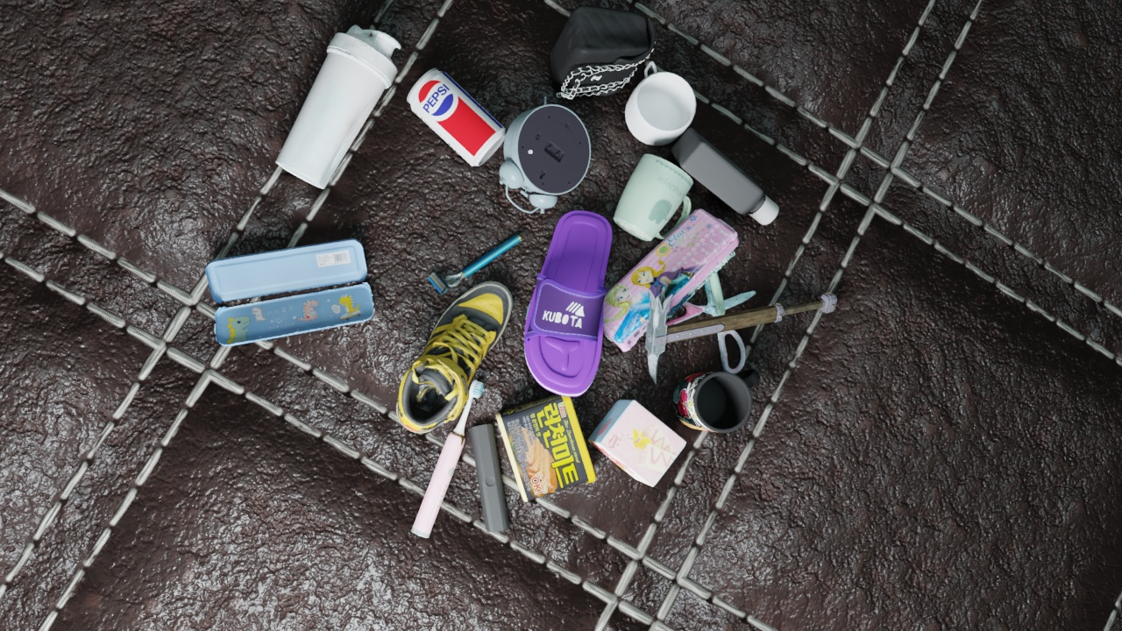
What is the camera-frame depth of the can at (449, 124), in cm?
112.0
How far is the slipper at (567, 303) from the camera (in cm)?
108.1
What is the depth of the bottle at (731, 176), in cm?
115.6
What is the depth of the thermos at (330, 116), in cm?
108.9
